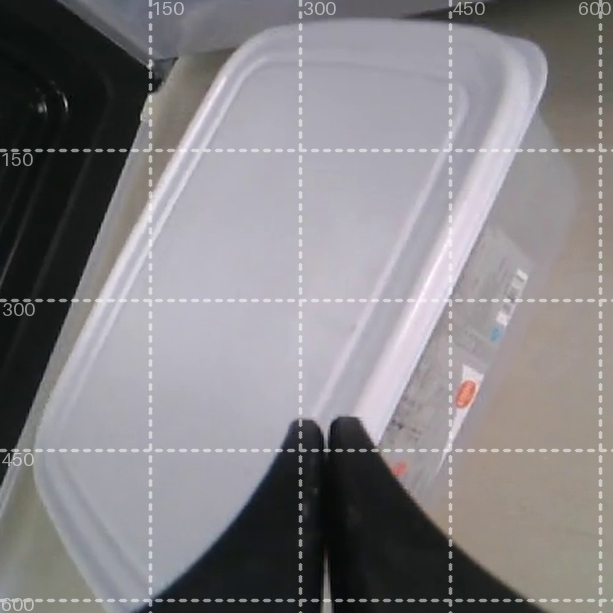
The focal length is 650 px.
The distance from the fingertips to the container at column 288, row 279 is 3 inches.
